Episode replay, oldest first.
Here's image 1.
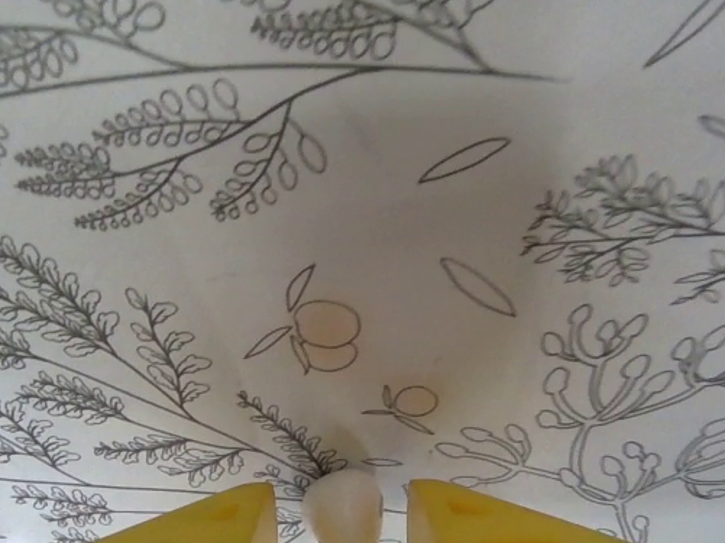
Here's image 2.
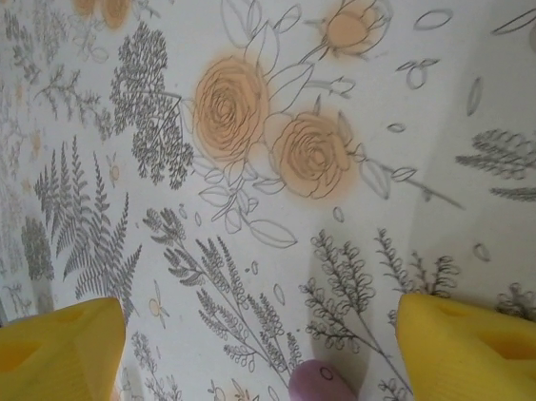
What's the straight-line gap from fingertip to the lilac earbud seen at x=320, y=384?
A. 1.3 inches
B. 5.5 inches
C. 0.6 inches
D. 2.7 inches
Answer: A
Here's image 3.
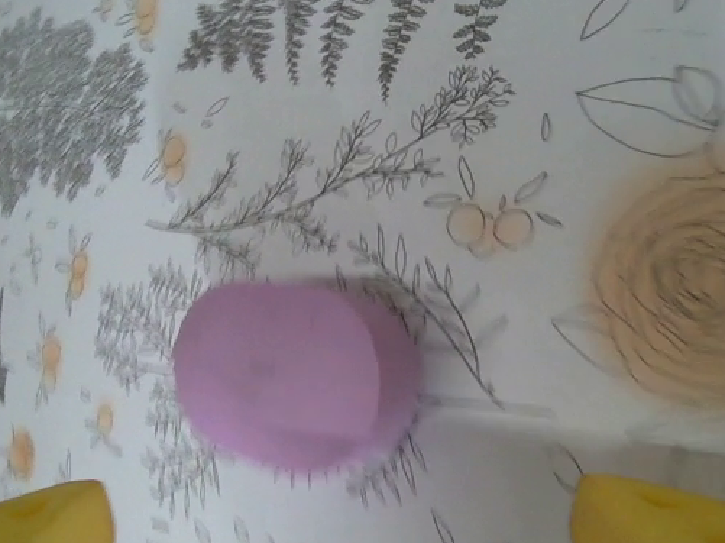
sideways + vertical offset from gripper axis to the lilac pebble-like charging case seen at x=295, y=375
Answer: 0.4 inches to the left / 0.3 inches up
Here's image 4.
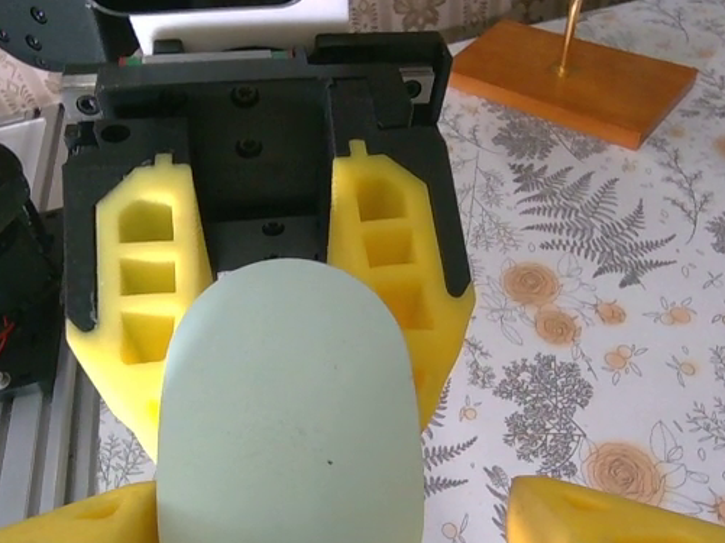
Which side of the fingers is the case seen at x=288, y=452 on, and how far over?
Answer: 0.3 inches to the left
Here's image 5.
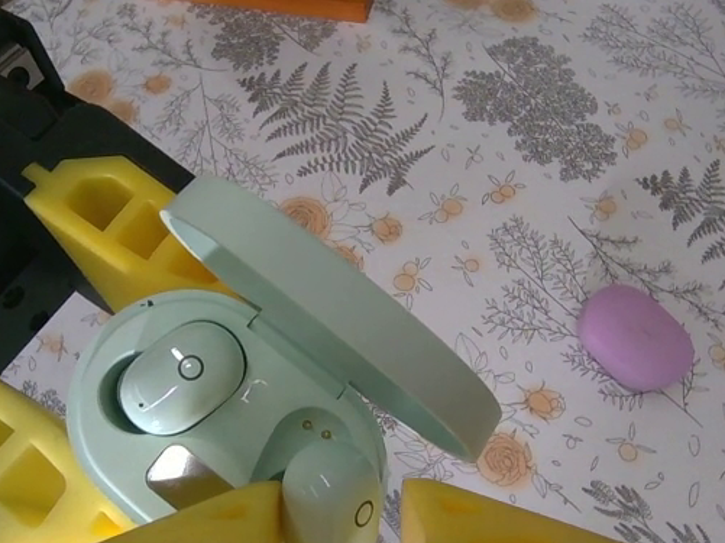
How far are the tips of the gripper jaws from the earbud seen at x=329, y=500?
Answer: 0.5 inches
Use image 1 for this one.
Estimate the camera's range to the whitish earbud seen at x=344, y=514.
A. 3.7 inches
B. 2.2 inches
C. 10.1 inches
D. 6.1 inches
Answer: A
